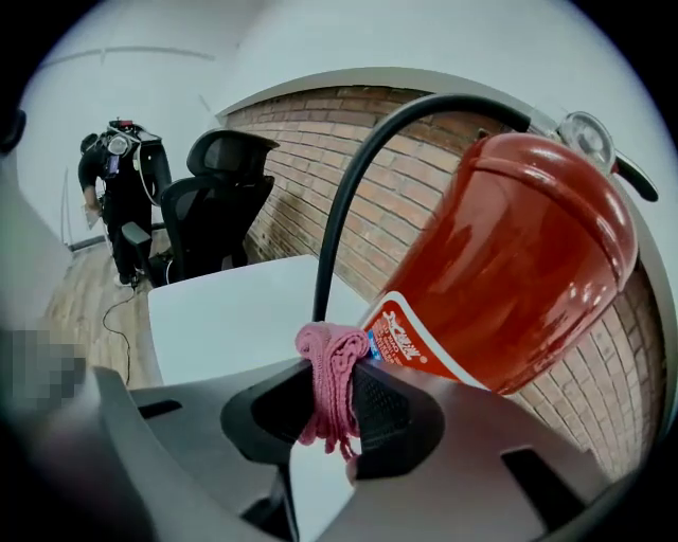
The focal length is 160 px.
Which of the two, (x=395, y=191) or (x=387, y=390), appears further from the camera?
(x=395, y=191)

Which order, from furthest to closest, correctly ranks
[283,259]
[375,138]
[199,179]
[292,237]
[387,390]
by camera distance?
[292,237], [283,259], [199,179], [375,138], [387,390]

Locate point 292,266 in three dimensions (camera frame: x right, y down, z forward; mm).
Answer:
(-156, -51, 591)

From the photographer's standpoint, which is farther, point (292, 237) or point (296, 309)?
point (292, 237)

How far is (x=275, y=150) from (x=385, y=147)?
2.146 feet

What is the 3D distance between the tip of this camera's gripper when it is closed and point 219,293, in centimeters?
40.0

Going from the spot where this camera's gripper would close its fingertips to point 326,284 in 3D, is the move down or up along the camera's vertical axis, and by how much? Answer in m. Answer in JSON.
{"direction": "up", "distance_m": 0.049}

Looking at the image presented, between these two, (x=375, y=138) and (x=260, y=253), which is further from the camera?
(x=260, y=253)

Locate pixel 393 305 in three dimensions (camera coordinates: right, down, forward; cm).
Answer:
(3.6, 1.6, 9.4)

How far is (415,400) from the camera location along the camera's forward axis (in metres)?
0.050

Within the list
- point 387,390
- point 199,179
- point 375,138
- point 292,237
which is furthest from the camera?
point 292,237

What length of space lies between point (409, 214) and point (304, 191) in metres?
0.473

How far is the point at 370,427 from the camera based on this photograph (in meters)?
0.070

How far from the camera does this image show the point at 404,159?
0.389 m

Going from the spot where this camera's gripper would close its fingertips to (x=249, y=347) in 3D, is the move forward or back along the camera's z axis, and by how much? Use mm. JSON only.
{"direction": "forward", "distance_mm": 202}

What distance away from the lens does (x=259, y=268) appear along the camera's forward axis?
0.508 m

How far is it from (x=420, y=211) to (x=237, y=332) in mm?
567

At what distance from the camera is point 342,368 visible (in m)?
0.090

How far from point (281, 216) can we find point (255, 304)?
0.581 metres

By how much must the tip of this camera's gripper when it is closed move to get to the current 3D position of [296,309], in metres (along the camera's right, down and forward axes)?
(-0.100, 0.031, 0.333)

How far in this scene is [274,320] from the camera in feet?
1.267

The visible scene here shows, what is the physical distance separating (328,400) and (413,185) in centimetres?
52.1

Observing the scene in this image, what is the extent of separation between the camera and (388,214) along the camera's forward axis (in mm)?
468

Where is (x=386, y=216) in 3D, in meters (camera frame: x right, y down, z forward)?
(0.164, -0.201, 0.475)

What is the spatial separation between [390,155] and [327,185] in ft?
0.864

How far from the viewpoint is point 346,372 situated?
0.296 feet

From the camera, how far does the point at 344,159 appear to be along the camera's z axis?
506mm
